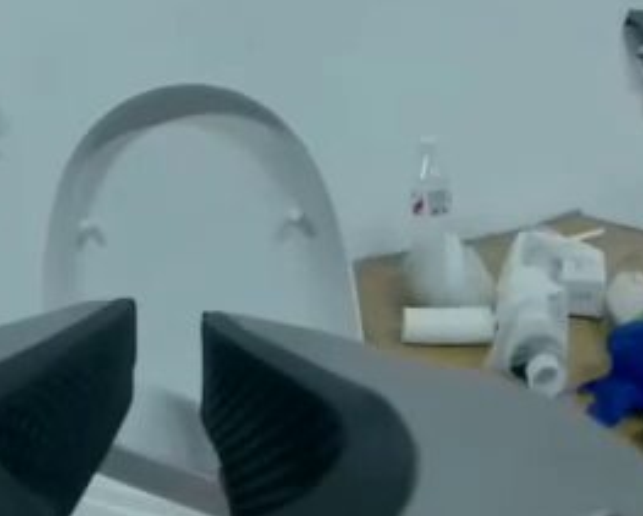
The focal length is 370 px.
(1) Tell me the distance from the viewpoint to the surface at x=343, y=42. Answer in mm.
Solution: 635 mm
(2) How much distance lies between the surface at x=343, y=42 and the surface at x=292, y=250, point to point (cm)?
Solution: 44.7 cm
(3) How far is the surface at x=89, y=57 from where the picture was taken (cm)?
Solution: 54.0 cm
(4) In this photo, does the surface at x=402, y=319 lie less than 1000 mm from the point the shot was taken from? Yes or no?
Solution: yes
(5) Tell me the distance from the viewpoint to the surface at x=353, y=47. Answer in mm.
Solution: 641 mm
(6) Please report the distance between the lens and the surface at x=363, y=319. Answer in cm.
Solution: 53.3 cm
